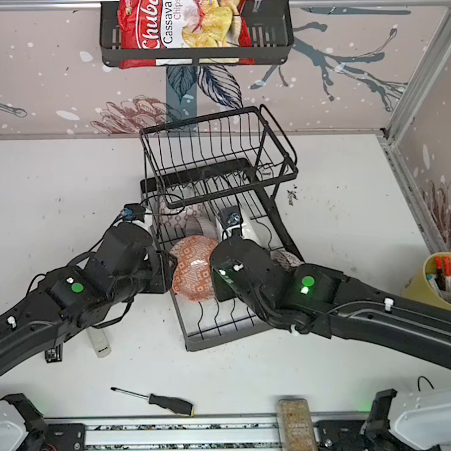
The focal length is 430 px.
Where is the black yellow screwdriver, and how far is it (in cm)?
(184, 408), 77.4 cm
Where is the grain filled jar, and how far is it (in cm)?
(296, 438), 71.3 cm
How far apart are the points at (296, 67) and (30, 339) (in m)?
0.92
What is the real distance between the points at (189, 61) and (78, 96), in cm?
39.1
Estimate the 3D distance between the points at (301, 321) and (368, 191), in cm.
69.1
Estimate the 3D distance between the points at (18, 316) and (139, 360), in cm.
41.1
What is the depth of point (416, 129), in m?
1.18
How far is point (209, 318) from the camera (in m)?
0.89
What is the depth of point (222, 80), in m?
1.15
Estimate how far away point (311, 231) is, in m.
1.05
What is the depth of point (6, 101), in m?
1.19
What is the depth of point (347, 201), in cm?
109.2
